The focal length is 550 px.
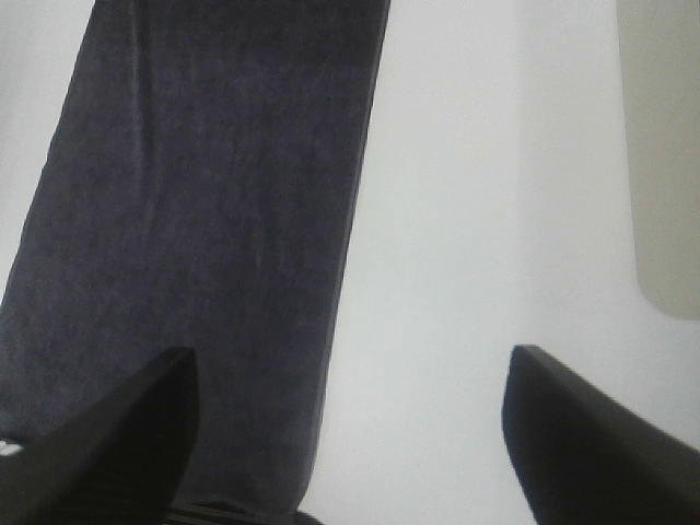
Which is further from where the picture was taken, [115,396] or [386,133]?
[386,133]

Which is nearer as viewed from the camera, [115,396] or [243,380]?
[115,396]

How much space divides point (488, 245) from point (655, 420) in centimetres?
17.2

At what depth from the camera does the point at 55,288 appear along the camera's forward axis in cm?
51.6

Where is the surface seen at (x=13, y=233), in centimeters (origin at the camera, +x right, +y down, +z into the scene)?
(-32.7, -1.0, 53.8)

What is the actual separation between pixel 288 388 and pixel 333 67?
0.290 meters

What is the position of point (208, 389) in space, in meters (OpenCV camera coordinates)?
(-0.121, 0.124, 0.467)

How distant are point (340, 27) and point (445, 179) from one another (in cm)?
17.9

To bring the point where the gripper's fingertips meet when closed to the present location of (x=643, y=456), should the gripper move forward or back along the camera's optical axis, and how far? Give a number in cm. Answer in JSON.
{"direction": "back", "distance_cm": 4.4}

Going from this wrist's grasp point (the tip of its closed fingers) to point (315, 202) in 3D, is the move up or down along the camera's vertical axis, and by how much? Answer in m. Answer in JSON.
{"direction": "up", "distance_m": 0.067}

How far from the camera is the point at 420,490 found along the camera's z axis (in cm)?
41.8

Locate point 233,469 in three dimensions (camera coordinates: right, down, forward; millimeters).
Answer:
(-95, 184, 449)

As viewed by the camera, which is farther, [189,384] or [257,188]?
[257,188]

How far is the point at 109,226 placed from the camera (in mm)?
518

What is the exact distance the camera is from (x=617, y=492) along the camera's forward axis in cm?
7.7

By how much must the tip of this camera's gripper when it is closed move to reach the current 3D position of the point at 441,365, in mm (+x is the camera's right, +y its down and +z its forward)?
(72, 65, 314)

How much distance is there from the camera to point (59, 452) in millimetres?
76

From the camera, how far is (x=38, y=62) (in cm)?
57.3

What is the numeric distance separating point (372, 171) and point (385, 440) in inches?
8.77

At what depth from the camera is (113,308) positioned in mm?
500

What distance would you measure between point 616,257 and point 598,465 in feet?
1.254

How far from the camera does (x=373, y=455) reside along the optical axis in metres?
0.430

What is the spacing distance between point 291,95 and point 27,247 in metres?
0.293

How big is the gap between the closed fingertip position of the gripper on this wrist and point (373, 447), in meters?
0.337

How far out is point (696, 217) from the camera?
1.361 ft
